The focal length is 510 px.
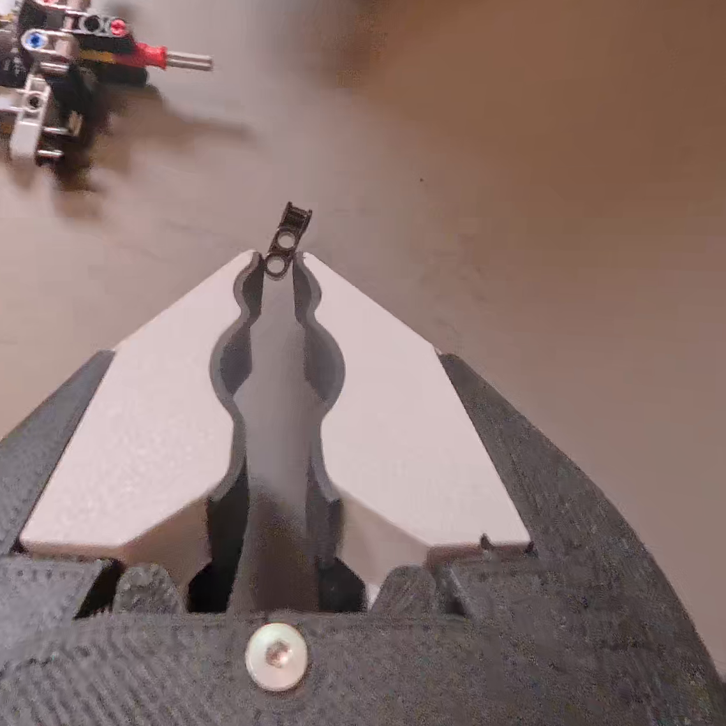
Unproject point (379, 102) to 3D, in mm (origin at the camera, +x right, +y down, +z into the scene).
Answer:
(5, -96, 182)

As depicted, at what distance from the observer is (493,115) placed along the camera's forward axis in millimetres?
190

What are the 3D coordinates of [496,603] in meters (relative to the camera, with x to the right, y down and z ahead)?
(0.014, 0.027, 0.065)

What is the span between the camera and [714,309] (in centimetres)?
19.6

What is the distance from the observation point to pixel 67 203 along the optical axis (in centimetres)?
15.4

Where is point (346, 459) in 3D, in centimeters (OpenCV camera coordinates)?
(-0.3, 1.4, 7.8)

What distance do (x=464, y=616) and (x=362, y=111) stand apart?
0.167 metres

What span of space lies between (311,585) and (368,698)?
11.2 cm

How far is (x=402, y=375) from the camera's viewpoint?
9.4cm

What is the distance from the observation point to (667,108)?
8.06 inches

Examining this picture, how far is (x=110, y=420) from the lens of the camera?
0.077m

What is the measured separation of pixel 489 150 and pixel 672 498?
128 mm

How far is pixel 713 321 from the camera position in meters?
0.195

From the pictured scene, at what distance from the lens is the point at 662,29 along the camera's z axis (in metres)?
0.209

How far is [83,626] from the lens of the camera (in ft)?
0.170
